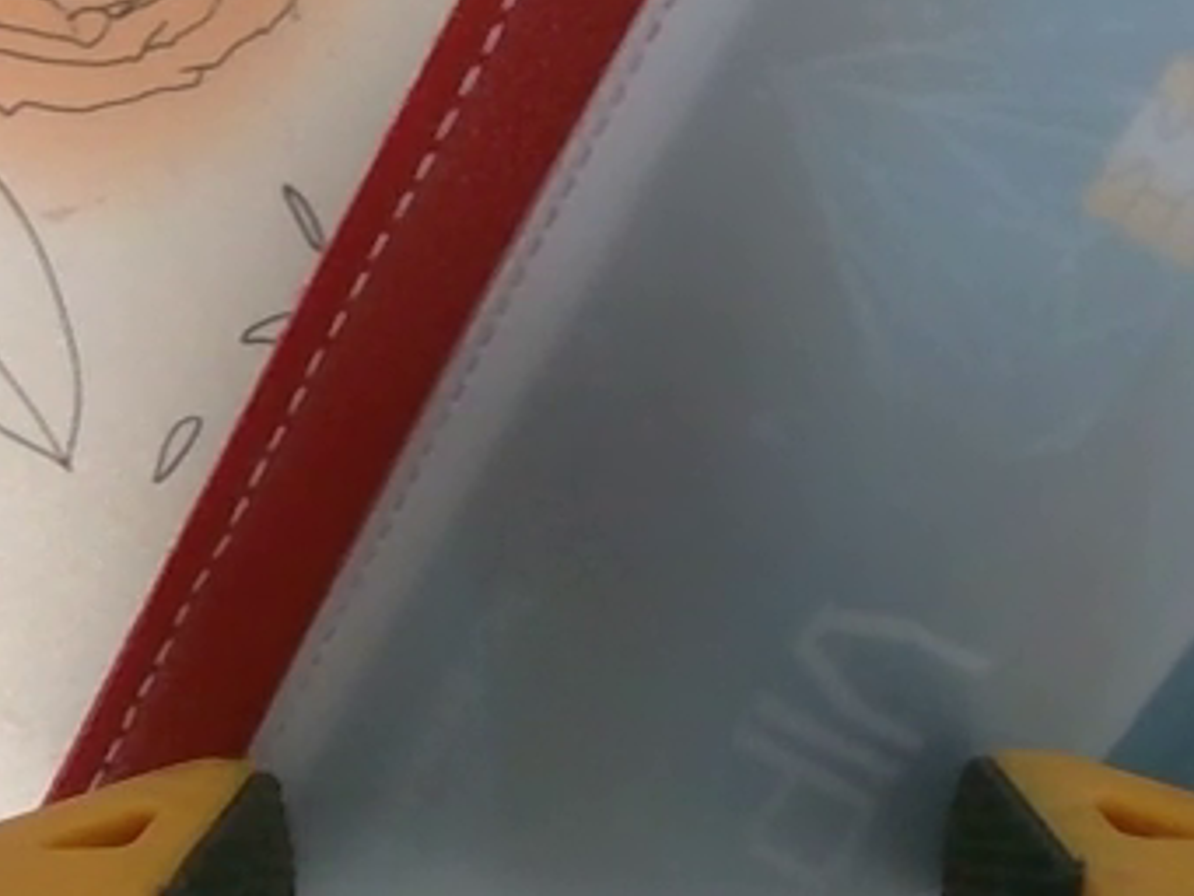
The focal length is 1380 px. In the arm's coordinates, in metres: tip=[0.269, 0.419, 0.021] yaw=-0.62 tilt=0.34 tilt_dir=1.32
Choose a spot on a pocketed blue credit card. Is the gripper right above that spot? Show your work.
Pocketed blue credit card: at (1052, 313)
Spot straight below the gripper: (634, 789)
Error right in the image ≈ 0.028 m
Error up in the image ≈ 0.035 m
Image right, in the arm's axes = (cos(yaw), sin(yaw)) = (cos(-0.62), sin(-0.62)) = (0.814, -0.581)
Image up, in the arm's axes = (-sin(yaw), cos(yaw)) = (0.581, 0.814)
Move = error right * image right + error up * image up = 0.028 * (0.814, -0.581) + 0.035 * (0.581, 0.814) = (0.043, 0.012) m
Target = tip + move = (0.269, 0.419) + (0.043, 0.012) = (0.312, 0.431) m
Length of the move = sqrt(0.043^2 + 0.012^2) = 0.045 m
Lined up (within 0.02 m)? 0.045 >= 0.02, so no
